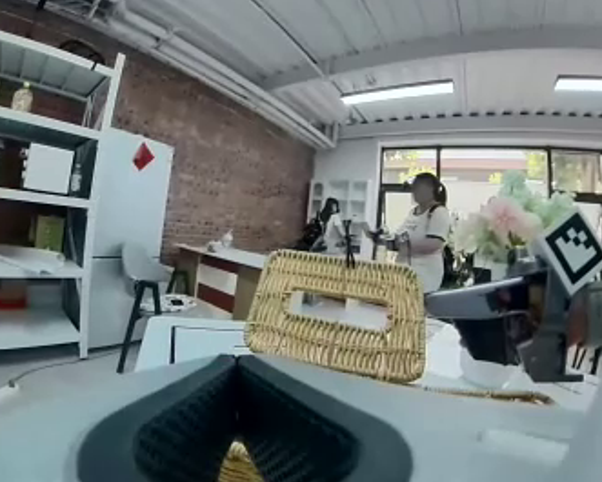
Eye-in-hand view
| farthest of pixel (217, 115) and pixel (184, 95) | pixel (217, 115) |
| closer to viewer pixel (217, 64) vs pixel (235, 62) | pixel (217, 64) |
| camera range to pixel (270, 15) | 2.01 m |
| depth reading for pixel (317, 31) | 2.26 m |
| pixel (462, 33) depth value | 2.06 m |
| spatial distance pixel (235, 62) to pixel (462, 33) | 2.42 m |
